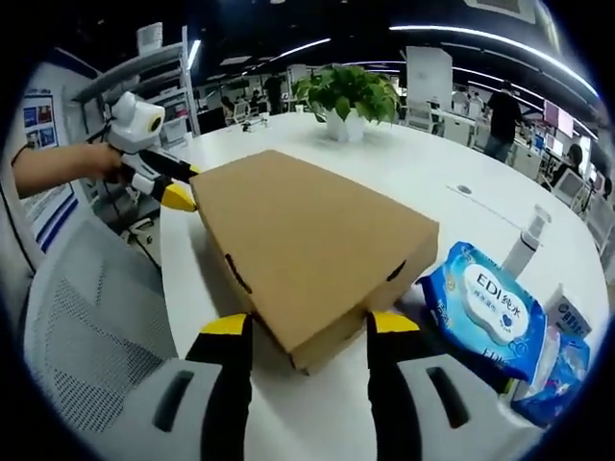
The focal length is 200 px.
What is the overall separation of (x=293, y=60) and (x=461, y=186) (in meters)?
7.15

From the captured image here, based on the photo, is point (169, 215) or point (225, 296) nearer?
point (225, 296)

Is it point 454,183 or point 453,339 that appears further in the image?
point 454,183

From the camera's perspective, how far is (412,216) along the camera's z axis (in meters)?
0.14

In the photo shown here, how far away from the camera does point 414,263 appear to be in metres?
0.12

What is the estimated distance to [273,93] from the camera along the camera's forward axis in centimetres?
543.3

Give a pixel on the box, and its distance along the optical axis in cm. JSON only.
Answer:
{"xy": [307, 235], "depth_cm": 13.4}

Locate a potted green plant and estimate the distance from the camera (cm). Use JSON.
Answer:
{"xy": [348, 96], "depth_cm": 53.3}

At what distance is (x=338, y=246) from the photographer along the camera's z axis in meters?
0.12

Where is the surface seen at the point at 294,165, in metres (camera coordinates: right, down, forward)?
(-0.017, -0.074, 0.237)

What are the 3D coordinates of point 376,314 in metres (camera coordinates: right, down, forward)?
(0.037, 0.048, 0.098)

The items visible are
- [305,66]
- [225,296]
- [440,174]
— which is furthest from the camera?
[305,66]

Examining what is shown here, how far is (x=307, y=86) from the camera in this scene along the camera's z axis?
575 mm

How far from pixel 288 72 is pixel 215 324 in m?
7.25

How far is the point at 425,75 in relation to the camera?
345.1cm

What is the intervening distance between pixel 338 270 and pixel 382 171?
0.41 metres

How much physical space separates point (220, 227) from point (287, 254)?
0.209ft

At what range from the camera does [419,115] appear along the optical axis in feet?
8.24

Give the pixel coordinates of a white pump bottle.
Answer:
[527, 240]

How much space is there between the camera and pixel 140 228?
1671 millimetres
